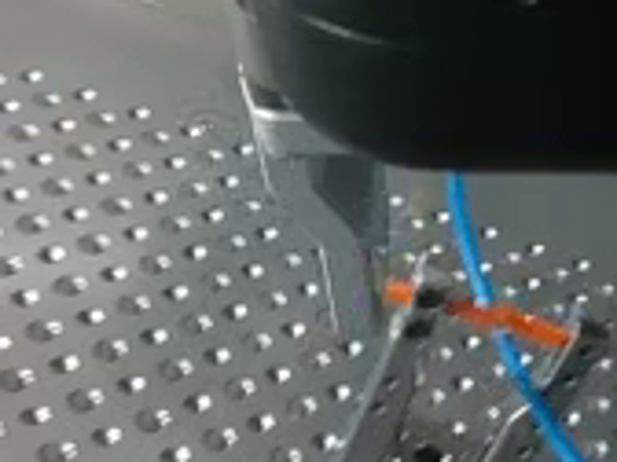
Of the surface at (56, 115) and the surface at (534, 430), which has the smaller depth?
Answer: The surface at (534, 430).
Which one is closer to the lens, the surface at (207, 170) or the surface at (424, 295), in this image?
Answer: The surface at (424, 295).
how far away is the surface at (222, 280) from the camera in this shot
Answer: 38.7 cm.
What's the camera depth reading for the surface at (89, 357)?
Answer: 35.2 cm.
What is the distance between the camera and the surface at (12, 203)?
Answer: 39.0 cm.
